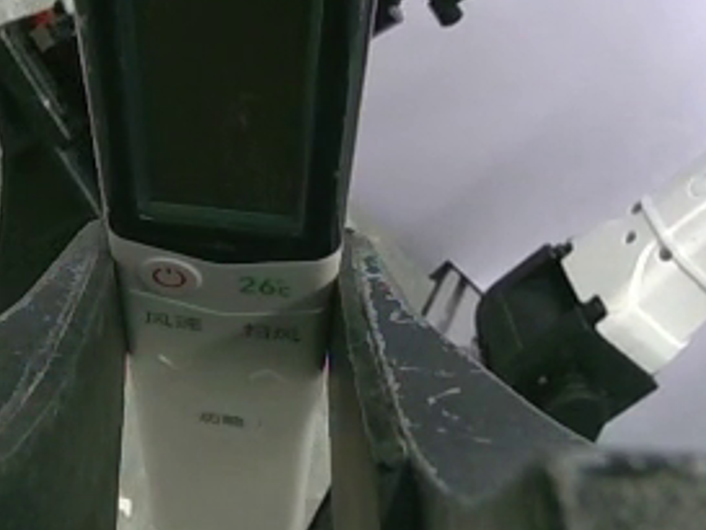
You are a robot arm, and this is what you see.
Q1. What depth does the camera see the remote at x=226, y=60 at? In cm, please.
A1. ~9.5 centimetres

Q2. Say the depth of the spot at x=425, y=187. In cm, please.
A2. ~83.5 centimetres

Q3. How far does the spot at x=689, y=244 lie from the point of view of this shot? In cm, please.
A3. ~48.7 centimetres

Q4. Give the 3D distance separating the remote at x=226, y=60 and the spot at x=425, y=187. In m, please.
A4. ~0.745 metres

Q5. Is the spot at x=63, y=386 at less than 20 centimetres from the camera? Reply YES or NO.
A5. YES

